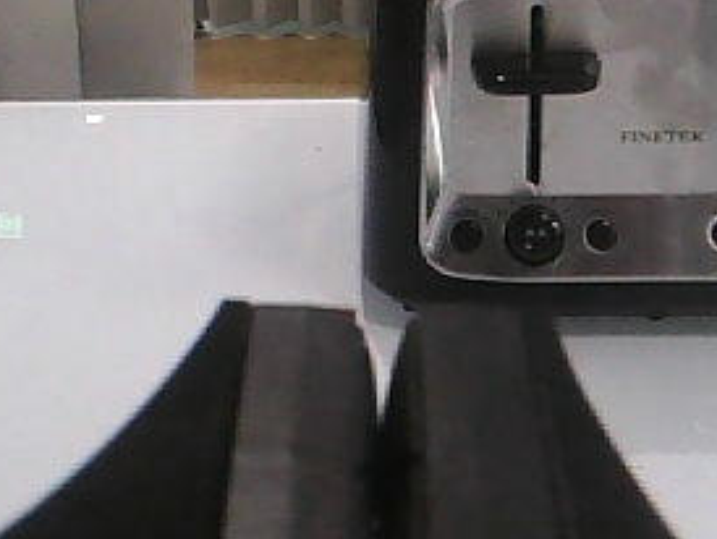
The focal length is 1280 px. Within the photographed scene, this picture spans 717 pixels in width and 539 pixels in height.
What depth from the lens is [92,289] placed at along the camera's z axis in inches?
25.47

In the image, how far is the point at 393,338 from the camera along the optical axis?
587 mm

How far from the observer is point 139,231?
0.713m

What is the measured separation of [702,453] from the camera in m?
0.497

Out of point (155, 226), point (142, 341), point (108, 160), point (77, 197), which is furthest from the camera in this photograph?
point (108, 160)

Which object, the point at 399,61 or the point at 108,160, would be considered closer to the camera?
the point at 399,61

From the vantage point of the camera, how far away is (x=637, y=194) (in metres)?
0.565

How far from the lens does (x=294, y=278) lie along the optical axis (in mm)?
654

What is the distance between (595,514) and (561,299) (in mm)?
496

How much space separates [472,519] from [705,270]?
0.503m

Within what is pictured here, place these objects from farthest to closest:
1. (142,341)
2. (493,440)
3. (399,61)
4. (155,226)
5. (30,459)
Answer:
(155,226)
(142,341)
(399,61)
(30,459)
(493,440)

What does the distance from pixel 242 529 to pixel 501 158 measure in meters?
0.485

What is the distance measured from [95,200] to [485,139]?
0.294 meters

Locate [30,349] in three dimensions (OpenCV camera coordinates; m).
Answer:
(-0.147, 0.035, 0.590)

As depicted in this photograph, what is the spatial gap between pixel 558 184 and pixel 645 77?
6.0cm

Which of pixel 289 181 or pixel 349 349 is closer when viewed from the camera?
pixel 349 349

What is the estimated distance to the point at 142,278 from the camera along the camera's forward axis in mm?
658

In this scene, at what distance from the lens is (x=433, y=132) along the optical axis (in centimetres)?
55.3

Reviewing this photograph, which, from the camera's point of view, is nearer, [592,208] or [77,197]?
[592,208]

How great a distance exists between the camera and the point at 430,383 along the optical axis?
10.4 centimetres

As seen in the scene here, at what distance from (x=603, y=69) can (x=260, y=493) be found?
1.569 feet

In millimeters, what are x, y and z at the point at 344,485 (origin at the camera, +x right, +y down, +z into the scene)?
(-1, 15, 91)

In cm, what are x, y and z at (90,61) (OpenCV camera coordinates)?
(-34.7, -26.8, 164.6)
